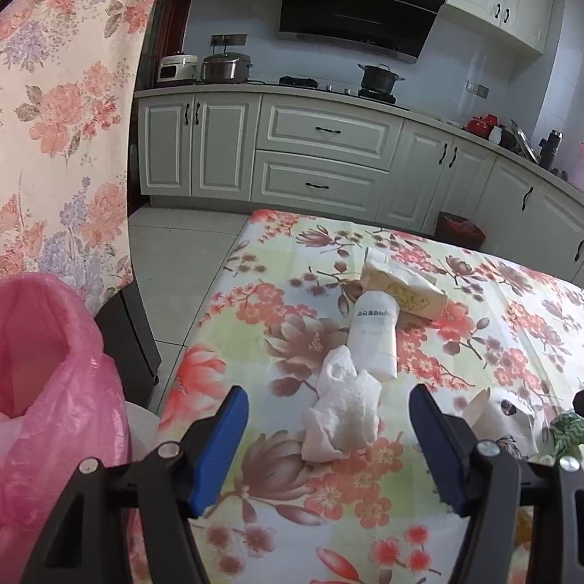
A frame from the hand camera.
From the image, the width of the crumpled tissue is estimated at 0.04 meters.
